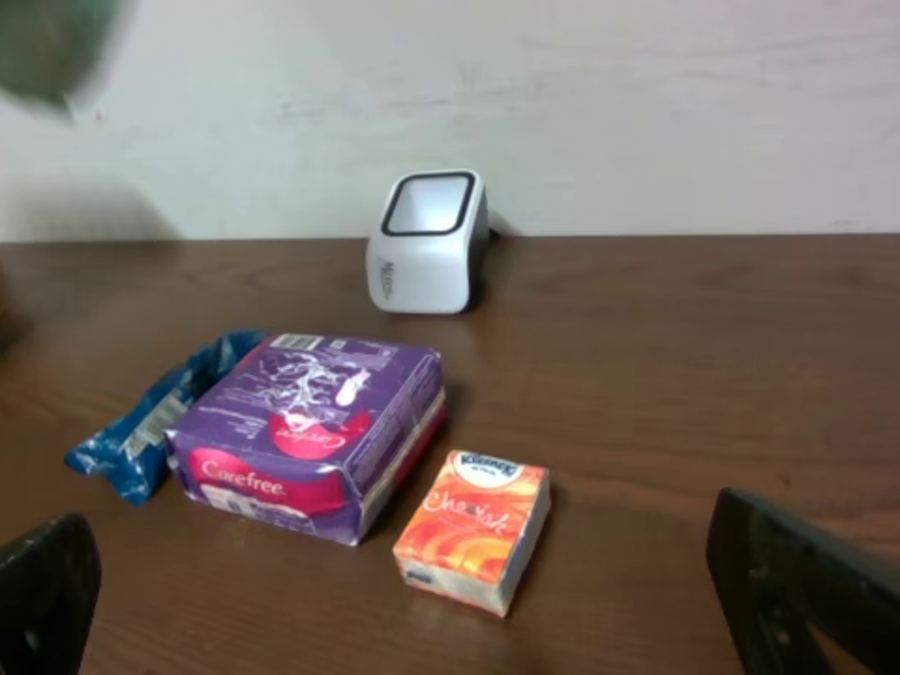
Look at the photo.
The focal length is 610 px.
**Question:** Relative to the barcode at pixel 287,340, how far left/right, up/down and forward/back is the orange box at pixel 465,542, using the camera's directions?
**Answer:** Right: 100 mm, down: 89 mm and back: 126 mm.

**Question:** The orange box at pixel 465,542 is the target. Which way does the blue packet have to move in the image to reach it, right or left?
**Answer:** Right.

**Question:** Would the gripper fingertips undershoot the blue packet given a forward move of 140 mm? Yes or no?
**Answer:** Yes.

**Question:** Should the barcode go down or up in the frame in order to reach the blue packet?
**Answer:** Down.

